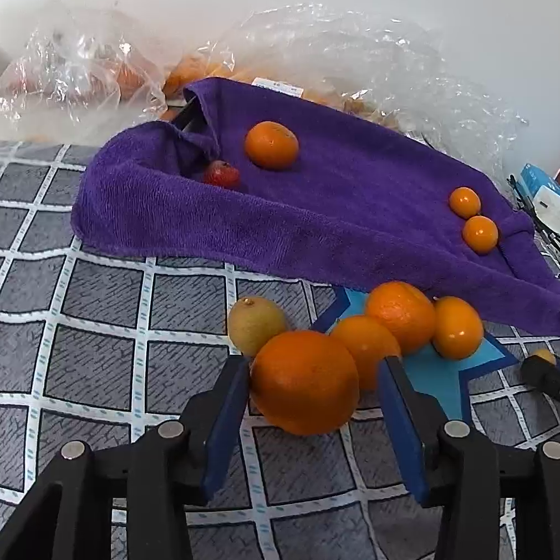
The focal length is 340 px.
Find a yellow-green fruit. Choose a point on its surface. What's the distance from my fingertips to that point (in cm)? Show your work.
Where the fingertips would meet: pixel (313, 366), depth ≈ 13.1 cm
Yellow-green fruit: pixel (256, 324), depth ≈ 13.5 cm
Forward = object depth - fingertip depth = 13.5 - 13.1 = 0.4 cm
Right of the fingertips ≈ -2.3 cm
Down from the fingertips ≈ -1.6 cm
Distance = √(forward² + right² + down²) = √(0.4² + (-2.3)² + (-1.6)²) = 2.8 cm
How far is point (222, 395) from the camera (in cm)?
9.0
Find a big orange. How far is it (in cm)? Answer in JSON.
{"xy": [305, 381], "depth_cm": 11.0}
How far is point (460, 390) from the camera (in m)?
0.17
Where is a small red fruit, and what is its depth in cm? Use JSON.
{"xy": [220, 174], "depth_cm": 19.6}
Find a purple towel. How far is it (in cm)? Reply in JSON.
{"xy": [319, 220], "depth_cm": 17.0}
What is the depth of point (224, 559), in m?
0.08
